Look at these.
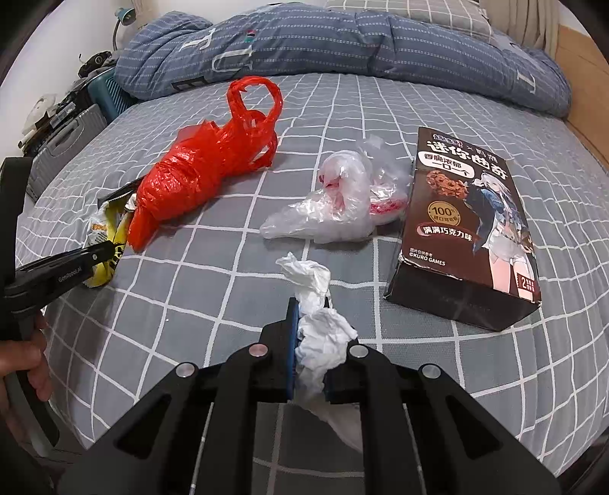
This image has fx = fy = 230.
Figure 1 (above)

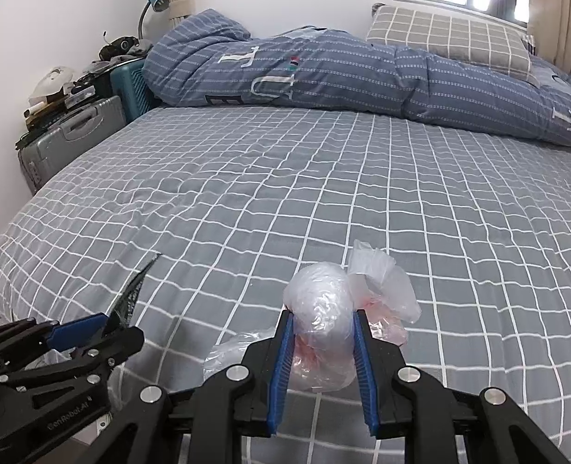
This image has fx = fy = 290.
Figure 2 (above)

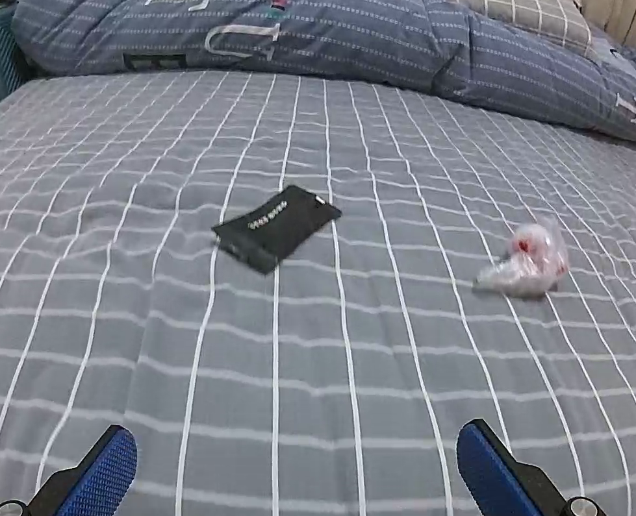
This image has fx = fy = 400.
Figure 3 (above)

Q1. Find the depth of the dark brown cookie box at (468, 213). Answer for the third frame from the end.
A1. 0.111 meters

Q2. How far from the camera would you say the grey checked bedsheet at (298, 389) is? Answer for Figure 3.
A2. 0.227 meters

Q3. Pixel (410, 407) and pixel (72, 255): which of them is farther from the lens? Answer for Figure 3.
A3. pixel (72, 255)

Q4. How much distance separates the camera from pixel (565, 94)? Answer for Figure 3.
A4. 0.759 meters

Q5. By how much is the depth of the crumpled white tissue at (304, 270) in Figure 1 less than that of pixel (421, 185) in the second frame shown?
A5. 0.315 meters

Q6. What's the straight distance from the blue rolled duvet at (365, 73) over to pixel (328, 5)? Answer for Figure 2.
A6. 0.620 meters

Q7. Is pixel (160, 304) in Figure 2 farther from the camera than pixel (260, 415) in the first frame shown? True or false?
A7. true

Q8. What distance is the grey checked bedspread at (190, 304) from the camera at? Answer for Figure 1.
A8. 0.143 meters

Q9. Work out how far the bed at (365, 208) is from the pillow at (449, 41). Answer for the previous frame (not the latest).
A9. 0.829 meters

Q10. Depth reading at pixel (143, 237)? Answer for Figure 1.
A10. 0.171 meters

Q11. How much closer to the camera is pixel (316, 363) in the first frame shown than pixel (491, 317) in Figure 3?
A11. 0.215 meters

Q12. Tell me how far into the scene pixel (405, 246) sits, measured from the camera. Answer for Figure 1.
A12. 0.105 meters

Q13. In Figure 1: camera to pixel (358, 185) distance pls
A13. 0.136 meters

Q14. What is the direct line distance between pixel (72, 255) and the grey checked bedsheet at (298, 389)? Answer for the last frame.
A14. 0.226 meters

